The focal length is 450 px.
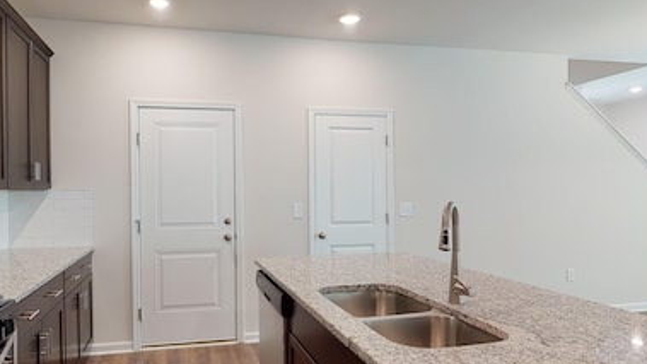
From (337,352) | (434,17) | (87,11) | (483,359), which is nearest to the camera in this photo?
(483,359)

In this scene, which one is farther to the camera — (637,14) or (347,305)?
(637,14)

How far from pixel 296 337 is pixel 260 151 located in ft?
7.02

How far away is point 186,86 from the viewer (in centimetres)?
357

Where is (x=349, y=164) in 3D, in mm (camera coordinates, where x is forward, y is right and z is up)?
(4055, 193, 145)

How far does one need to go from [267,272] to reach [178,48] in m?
2.17

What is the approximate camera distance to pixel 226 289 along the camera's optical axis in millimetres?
3618

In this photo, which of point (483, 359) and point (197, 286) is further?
point (197, 286)

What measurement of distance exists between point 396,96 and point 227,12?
173 centimetres

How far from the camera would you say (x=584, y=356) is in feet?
3.88

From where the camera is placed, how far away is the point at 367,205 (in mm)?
4106

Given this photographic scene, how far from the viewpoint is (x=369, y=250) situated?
4.10m

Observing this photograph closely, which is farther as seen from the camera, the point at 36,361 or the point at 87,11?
the point at 87,11

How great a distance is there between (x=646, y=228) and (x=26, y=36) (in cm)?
592

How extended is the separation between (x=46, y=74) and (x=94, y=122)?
0.49m

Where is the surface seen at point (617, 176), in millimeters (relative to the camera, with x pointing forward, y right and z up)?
(5053, 2904, 40)

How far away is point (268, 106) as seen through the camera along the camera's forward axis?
3.81 m

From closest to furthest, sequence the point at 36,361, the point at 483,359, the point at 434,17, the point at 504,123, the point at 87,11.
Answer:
the point at 483,359
the point at 36,361
the point at 87,11
the point at 434,17
the point at 504,123

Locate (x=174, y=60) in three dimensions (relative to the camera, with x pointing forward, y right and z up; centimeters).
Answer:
(354, -122, 98)

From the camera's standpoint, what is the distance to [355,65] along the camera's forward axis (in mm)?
4142

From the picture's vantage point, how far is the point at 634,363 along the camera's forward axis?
1151 mm

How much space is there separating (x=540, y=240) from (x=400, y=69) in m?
2.17

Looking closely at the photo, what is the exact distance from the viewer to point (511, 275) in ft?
15.2
